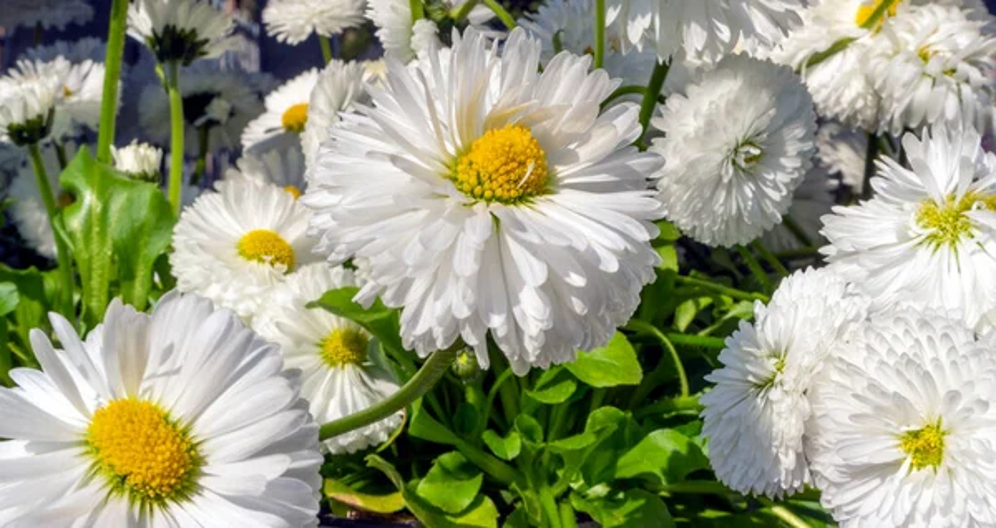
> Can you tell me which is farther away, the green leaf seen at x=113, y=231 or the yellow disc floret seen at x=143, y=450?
The green leaf.
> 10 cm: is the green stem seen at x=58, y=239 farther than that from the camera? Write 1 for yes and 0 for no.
1
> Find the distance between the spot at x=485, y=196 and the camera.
21.1 cm.
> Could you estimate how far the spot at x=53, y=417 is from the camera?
20.8 cm.
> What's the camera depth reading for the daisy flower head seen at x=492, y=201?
21.1 cm.
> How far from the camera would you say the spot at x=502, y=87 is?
21.0 cm.
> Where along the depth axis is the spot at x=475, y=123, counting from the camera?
21.4 cm.
